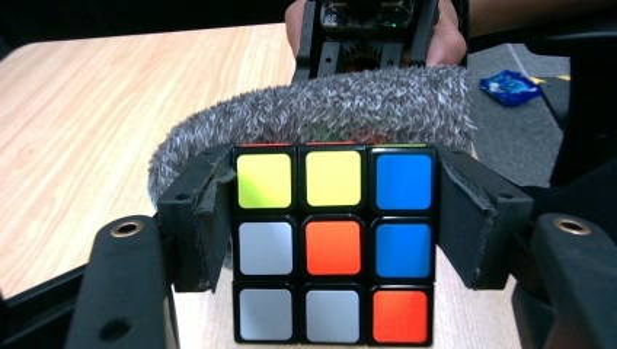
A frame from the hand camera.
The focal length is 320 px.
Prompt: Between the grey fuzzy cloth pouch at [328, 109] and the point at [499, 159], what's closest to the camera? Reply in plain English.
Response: For the grey fuzzy cloth pouch at [328, 109] versus the point at [499, 159], closer to the camera is the grey fuzzy cloth pouch at [328, 109].

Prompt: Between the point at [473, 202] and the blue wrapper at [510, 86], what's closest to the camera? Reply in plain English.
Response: For the point at [473, 202] versus the blue wrapper at [510, 86], closer to the camera is the point at [473, 202].

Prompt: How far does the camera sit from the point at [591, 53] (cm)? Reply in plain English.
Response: The point at [591, 53] lies at roughly 30.8 centimeters from the camera.

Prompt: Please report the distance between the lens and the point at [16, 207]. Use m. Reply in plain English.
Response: From the viewpoint of this photo, the point at [16, 207] is 0.266 meters away.

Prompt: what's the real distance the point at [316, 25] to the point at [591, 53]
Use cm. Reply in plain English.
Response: The point at [316, 25] and the point at [591, 53] sit about 30.9 centimeters from each other.

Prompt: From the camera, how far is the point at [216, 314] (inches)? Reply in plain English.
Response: The distance from the camera to the point at [216, 314] is 7.6 inches.

